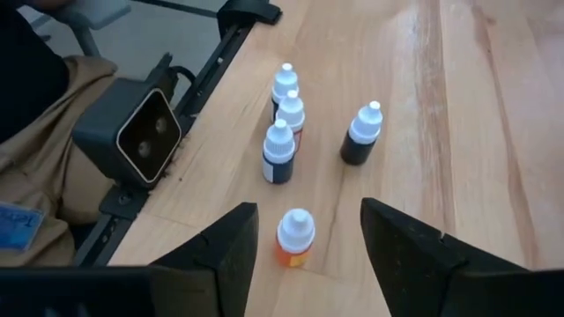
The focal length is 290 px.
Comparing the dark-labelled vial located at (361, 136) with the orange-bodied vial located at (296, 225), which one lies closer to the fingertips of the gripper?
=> The orange-bodied vial.
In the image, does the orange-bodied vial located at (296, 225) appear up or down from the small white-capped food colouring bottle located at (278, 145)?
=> Down.
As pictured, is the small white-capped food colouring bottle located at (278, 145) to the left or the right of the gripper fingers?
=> Left.
